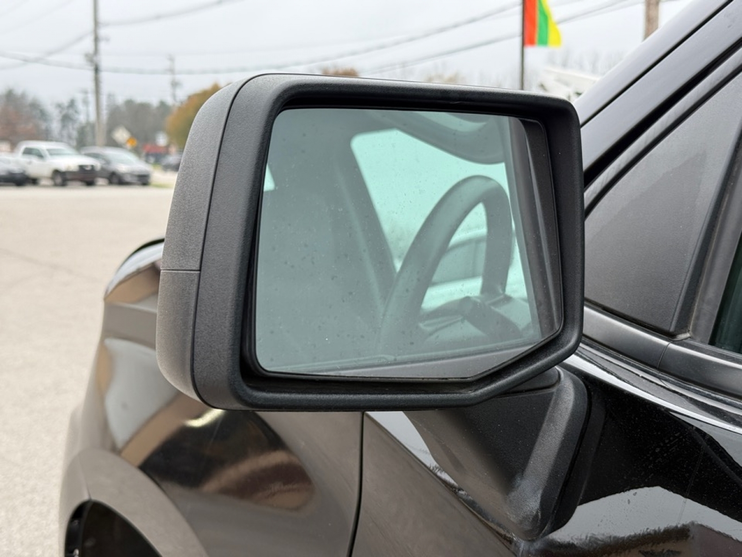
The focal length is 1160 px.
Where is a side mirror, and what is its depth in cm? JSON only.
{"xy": [370, 243], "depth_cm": 78.6}
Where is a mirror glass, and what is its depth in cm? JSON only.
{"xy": [401, 244], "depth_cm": 81.3}
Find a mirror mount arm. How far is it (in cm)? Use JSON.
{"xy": [516, 453], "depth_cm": 80.8}
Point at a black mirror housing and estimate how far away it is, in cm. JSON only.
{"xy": [233, 229], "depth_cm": 67.5}
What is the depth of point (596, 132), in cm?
97.7
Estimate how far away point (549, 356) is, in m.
0.819
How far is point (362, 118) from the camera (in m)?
0.786
